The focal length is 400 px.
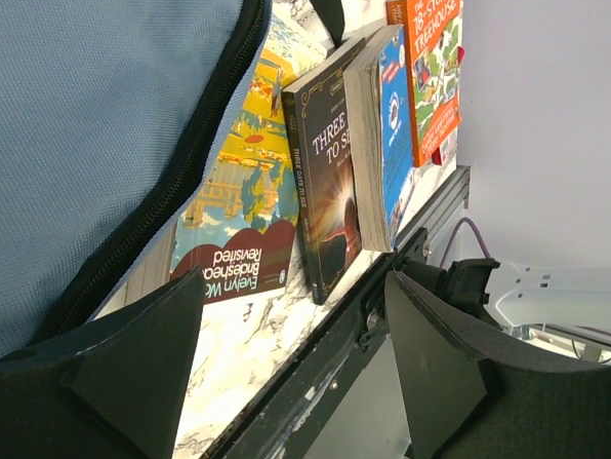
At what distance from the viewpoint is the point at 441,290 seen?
51.6 centimetres

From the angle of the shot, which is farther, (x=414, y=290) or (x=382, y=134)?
(x=382, y=134)

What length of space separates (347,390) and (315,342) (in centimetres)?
12.5

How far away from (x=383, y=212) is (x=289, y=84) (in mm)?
172

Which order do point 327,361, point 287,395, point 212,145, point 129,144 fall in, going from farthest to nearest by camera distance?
1. point 327,361
2. point 287,395
3. point 212,145
4. point 129,144

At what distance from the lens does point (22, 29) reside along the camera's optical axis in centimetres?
13.4

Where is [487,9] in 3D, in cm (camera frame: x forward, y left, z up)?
(60.1, -27.7, 33.4)

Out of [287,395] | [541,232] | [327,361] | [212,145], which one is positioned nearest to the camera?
[212,145]

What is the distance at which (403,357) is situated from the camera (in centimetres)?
12.2

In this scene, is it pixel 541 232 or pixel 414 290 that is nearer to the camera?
pixel 414 290

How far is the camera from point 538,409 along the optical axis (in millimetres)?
50

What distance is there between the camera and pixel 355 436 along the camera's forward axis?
585 mm

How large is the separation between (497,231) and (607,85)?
31.0cm

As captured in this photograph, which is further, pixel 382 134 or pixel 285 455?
pixel 285 455

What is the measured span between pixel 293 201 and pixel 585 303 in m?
0.300

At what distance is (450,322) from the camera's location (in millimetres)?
93

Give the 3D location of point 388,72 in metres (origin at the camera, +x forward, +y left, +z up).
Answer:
(0.364, -0.075, 0.143)

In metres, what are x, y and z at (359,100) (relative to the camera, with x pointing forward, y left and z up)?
(0.335, -0.045, 0.108)

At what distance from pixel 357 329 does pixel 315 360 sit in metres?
0.088

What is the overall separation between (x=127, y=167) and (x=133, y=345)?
100 millimetres

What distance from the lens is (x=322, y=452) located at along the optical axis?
1.652 feet

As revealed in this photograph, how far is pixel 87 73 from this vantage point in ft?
0.493

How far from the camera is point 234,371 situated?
0.334 meters
